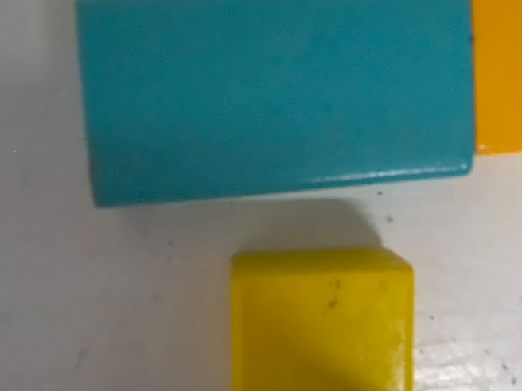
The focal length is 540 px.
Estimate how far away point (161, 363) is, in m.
0.095
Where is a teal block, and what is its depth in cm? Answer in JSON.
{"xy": [243, 92], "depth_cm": 8.0}
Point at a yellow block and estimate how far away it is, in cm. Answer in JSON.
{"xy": [318, 307], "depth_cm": 8.3}
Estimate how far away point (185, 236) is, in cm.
9.4
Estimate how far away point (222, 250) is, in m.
0.096
